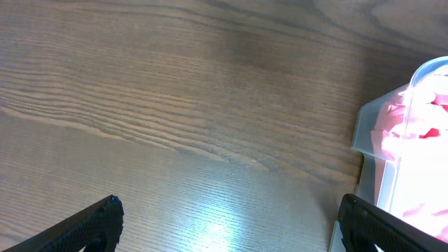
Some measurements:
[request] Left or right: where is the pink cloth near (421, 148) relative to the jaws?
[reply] I'm going with right.
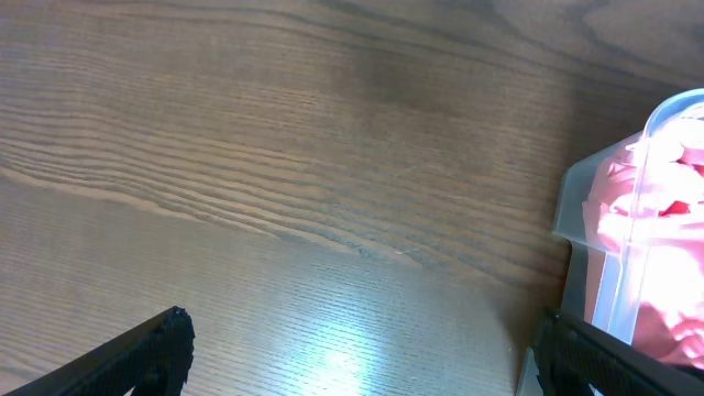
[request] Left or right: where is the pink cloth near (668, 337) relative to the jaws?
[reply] I'm going with right.
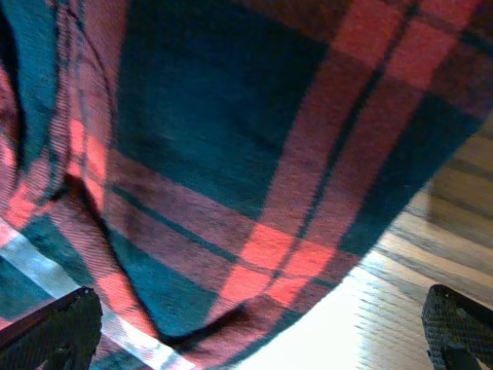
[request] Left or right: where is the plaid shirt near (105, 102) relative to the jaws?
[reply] I'm going with left.
